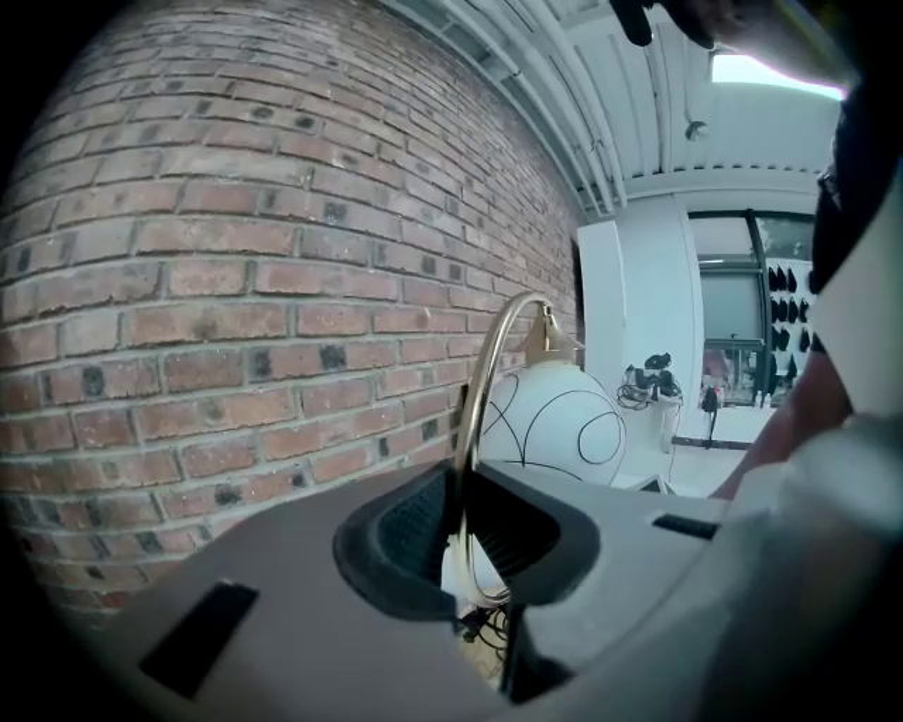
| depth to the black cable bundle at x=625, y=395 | 107.1 centimeters. |
